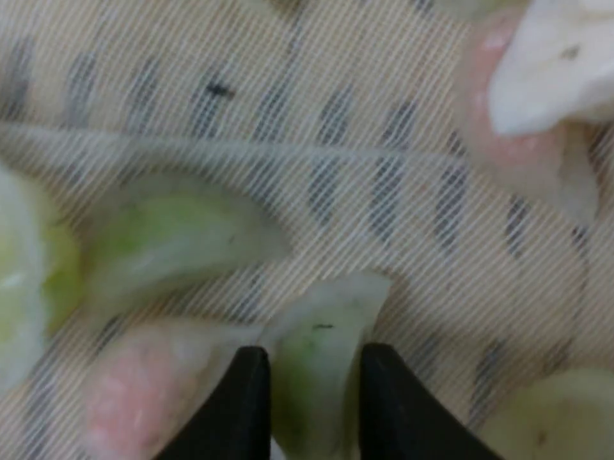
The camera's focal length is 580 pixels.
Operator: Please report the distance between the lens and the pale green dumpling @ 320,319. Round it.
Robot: roughly 4 in
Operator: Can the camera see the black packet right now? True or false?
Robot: false
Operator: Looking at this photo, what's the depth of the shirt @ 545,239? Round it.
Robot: not found
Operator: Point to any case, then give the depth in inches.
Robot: not in the image
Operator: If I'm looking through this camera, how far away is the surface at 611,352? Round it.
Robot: roughly 5 in
